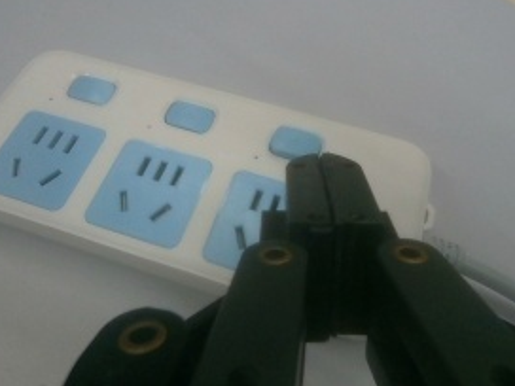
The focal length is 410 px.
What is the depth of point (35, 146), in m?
0.149
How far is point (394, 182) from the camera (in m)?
0.146
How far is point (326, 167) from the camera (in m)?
0.111
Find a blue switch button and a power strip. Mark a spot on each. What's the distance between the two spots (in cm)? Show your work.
Blue switch button: at (296, 142), depth ~ 15.2 cm
Power strip: at (118, 157), depth ~ 14.7 cm
Offset in the image plane ~ 6.4 cm
Depth offset = 15.2 - 14.7 = 0.5 cm
Distance = sqrt(offset in the image plane**2 + depth offset**2) = sqrt(6.4**2 + 0.5**2) = 6.4 cm
